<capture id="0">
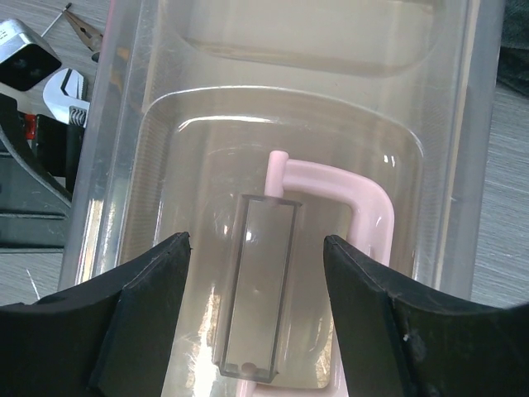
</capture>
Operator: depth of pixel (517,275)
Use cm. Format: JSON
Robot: {"value_cm": 34.2}
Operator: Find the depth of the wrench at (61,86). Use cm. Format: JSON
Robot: {"value_cm": 36.2}
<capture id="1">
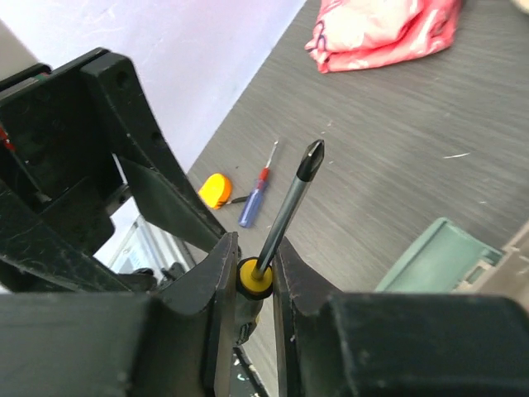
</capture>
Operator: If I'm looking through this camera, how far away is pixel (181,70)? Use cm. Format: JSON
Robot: {"value_cm": 63.9}
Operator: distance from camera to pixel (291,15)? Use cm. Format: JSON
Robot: {"value_cm": 66.0}
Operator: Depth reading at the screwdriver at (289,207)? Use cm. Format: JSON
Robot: {"value_cm": 9.6}
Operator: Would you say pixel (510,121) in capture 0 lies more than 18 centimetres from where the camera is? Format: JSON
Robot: {"value": true}
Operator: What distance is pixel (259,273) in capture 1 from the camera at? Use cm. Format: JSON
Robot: {"value_cm": 12.2}
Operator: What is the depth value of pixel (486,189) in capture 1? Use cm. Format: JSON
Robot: {"value_cm": 33.3}
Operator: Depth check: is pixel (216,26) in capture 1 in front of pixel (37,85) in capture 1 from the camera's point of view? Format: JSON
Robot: {"value": false}
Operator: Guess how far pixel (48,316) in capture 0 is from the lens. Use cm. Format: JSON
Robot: {"value_cm": 5.3}
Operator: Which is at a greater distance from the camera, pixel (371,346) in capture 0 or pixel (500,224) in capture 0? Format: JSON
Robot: {"value": "pixel (500,224) in capture 0"}
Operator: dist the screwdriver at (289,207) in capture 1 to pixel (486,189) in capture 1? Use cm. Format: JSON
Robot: {"value_cm": 32.8}
